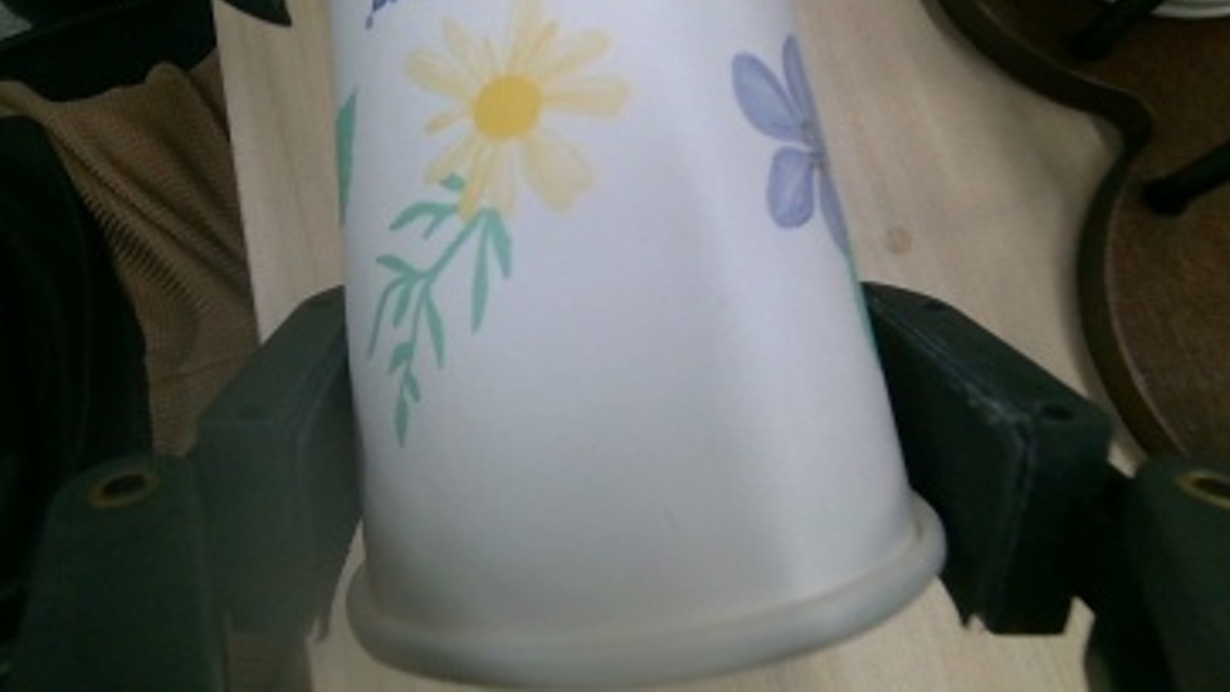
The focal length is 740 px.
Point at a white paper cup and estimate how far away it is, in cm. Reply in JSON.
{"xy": [648, 520], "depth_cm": 5.0}
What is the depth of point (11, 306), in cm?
23.6
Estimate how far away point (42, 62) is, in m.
0.37
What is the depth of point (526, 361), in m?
0.05
